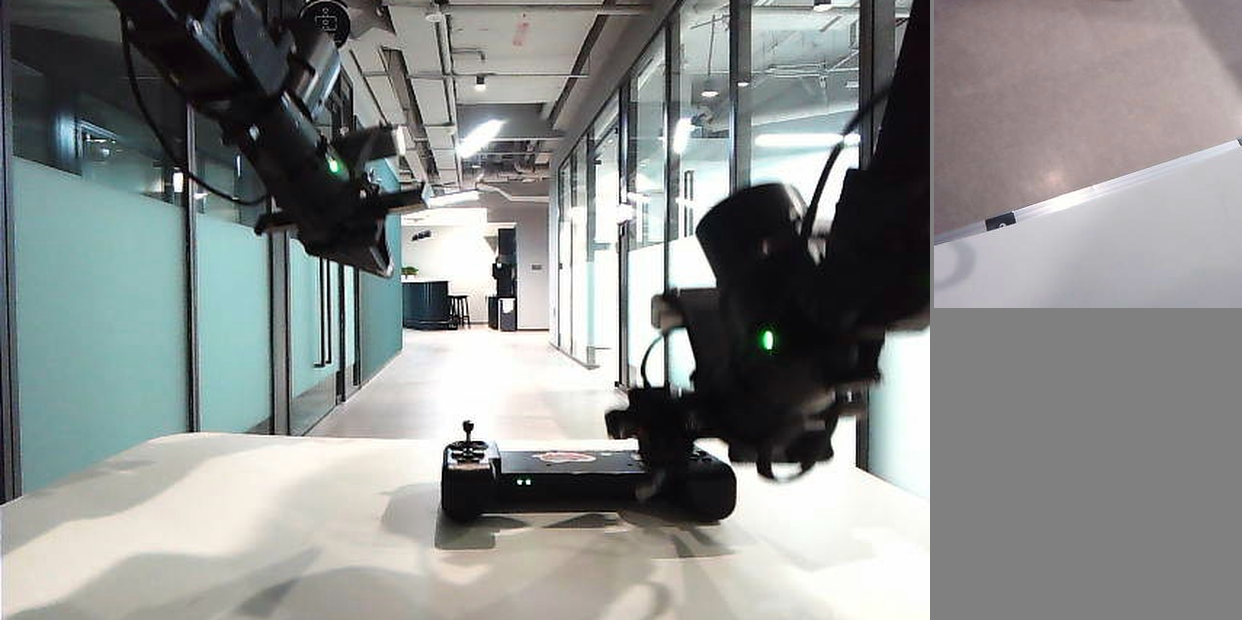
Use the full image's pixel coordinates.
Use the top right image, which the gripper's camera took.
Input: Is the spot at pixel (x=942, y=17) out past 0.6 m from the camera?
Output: Yes.
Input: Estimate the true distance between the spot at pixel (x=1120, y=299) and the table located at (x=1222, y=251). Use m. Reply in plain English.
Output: Best guess: 0.078 m.
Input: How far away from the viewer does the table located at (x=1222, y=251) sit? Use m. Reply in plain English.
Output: 0.296 m or so.
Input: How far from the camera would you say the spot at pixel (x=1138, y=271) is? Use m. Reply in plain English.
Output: 0.291 m from the camera.
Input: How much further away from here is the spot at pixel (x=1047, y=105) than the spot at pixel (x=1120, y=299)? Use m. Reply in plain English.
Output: Around 0.895 m, I think.
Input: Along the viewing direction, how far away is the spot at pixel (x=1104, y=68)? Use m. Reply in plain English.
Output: Approximately 1.236 m.
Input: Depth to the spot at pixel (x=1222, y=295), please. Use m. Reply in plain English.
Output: About 0.282 m from the camera.
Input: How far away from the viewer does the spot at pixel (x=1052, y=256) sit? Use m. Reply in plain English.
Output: Roughly 0.296 m from the viewpoint.
